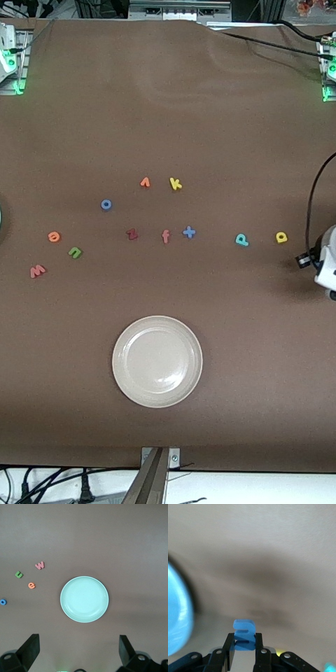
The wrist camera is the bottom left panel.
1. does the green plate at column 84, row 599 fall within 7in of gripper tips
Nope
